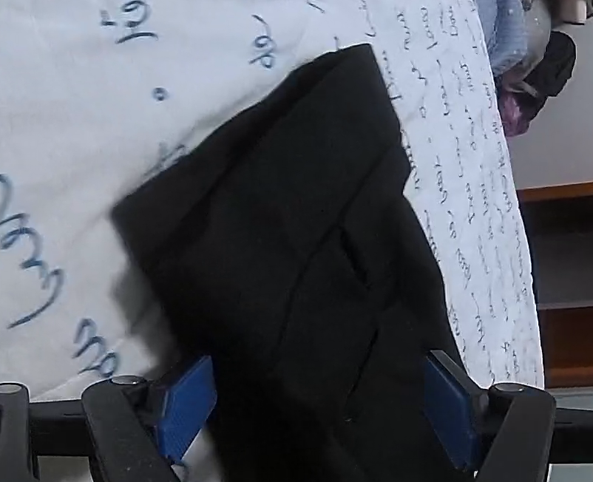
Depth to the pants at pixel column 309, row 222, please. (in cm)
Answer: 22.5
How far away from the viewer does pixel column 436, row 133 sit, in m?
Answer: 0.464
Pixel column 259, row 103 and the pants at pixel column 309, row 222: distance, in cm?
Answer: 5.6
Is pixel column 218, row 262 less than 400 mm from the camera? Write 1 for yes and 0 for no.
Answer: 1
